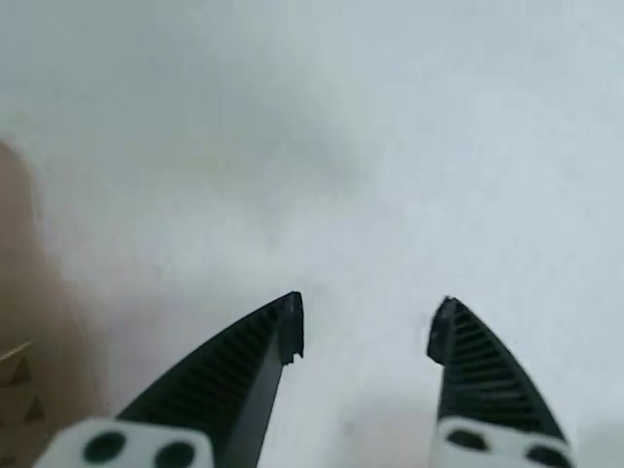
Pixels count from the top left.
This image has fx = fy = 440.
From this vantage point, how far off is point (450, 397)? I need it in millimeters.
87
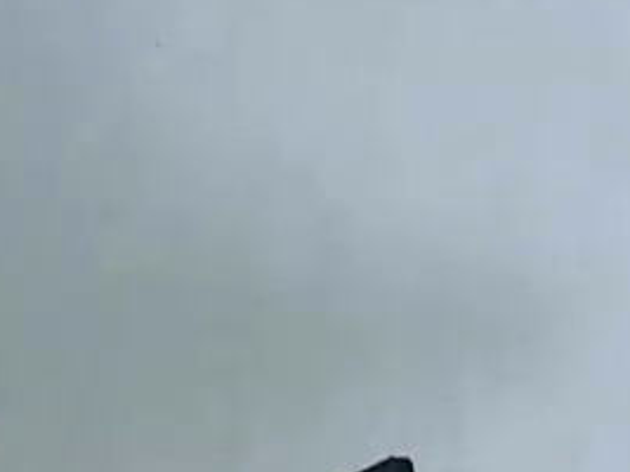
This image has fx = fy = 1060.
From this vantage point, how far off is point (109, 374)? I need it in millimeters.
203
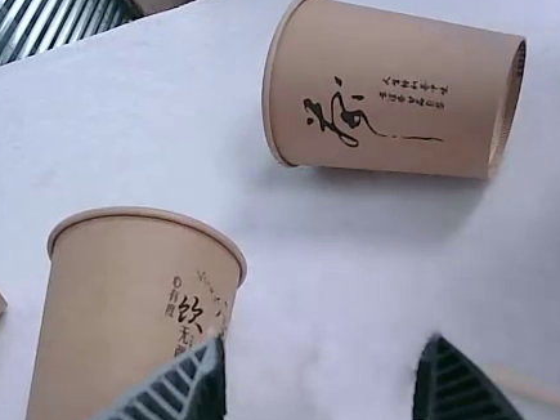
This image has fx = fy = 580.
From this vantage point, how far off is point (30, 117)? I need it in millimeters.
446
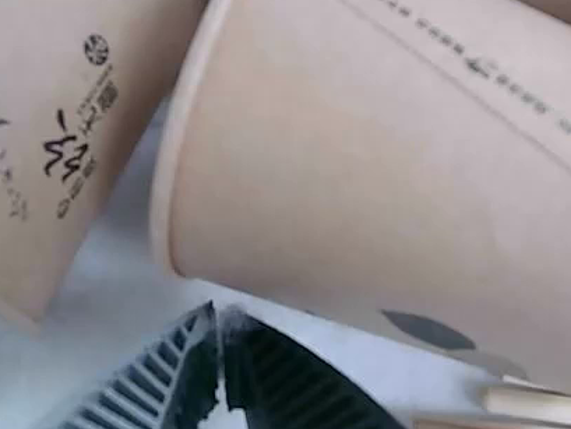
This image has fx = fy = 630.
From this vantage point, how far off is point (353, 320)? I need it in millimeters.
123
